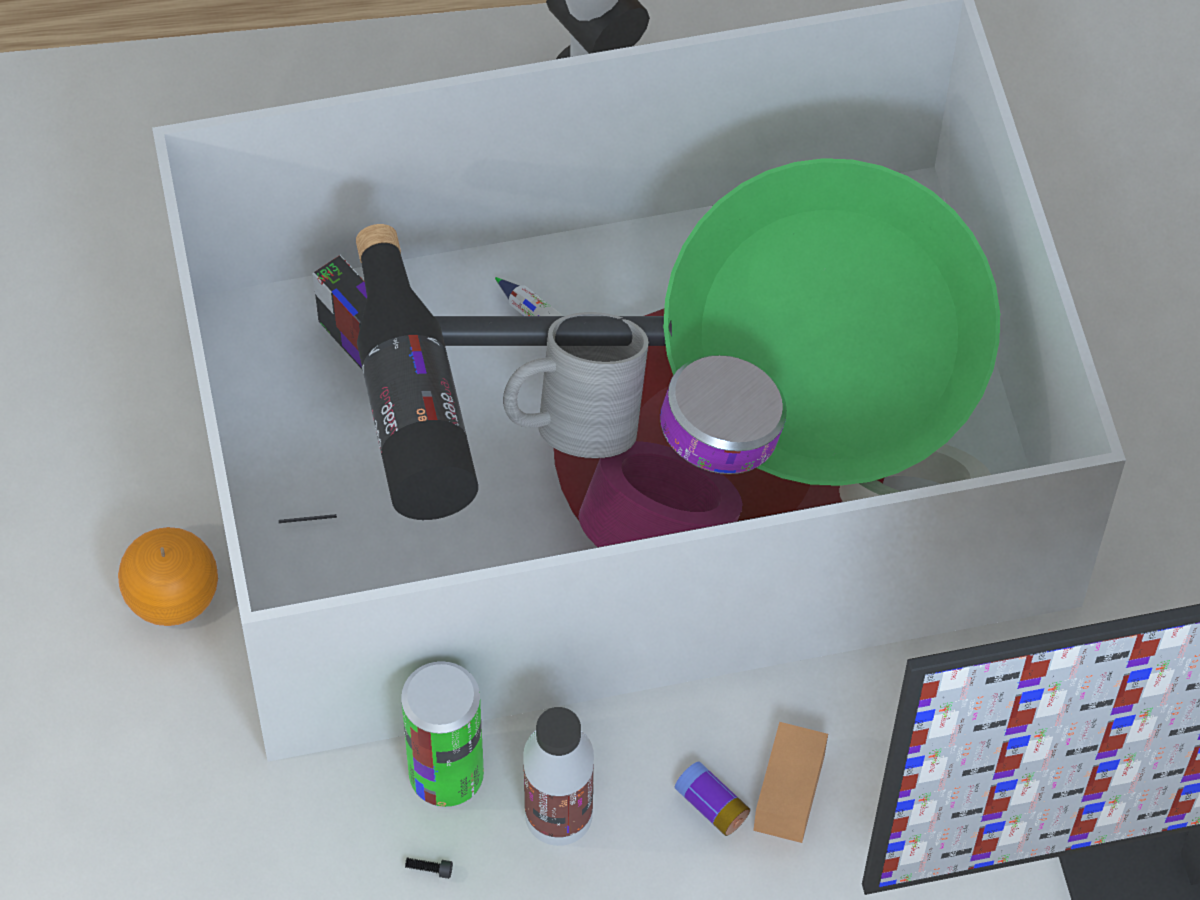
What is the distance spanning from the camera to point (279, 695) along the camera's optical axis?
231.2cm

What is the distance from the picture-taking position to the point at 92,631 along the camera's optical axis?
244.9cm

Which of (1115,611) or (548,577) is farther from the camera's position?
(1115,611)

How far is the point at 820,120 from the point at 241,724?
630 millimetres

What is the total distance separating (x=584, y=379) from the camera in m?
2.370

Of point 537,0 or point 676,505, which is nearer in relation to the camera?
point 676,505

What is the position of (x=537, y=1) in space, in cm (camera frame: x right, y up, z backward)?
(-6.5, 46.5, -351.2)

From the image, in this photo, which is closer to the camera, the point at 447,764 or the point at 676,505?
the point at 447,764

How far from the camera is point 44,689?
2426 mm

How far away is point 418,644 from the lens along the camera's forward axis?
7.512 feet

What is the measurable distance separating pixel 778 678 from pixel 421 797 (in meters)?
0.272

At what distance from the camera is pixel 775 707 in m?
2.425

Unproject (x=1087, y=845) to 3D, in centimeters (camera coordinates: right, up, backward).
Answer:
(31.8, -25.8, -221.1)

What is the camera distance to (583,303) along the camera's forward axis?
258.6cm

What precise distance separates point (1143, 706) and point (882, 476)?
0.410 m

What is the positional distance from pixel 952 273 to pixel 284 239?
0.502 metres

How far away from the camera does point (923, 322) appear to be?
8.054 feet

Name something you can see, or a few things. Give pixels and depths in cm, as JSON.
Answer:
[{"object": "bolt", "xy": [431, 866], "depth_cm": 235.3}]
